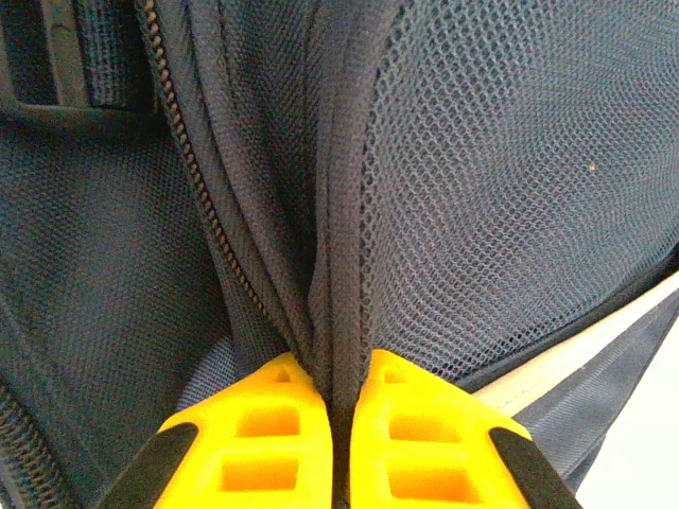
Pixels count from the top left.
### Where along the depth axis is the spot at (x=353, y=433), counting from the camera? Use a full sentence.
The camera's distance to the spot at (x=353, y=433) comes out to 6 centimetres.

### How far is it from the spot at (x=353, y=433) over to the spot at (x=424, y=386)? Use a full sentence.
Going straight from the spot at (x=353, y=433) to the spot at (x=424, y=386) covers 2 centimetres.

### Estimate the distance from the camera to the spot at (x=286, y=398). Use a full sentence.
The spot at (x=286, y=398) appears at a camera distance of 7 centimetres.

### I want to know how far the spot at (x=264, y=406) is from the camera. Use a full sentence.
In camera coordinates, the spot at (x=264, y=406) has a depth of 7 centimetres.

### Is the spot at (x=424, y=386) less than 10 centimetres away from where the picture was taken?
yes

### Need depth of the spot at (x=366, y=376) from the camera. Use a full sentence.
From where the picture was taken, the spot at (x=366, y=376) is about 7 centimetres away.

